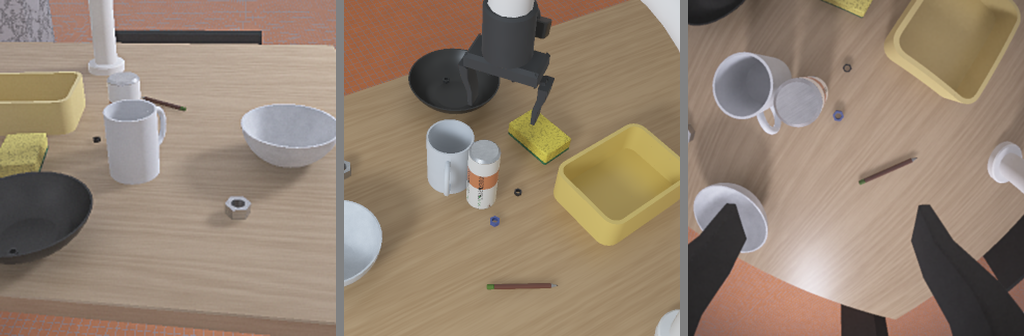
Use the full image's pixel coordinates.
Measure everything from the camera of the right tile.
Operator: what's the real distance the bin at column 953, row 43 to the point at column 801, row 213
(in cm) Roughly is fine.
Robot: 43 cm
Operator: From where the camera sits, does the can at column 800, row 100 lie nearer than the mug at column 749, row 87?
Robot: yep
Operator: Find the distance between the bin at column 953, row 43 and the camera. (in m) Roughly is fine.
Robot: 0.32 m
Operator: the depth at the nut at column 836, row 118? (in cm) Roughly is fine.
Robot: 35 cm
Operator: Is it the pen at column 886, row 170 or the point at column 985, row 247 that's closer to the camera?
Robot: the pen at column 886, row 170
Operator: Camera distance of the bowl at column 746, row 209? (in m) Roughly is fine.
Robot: 0.42 m
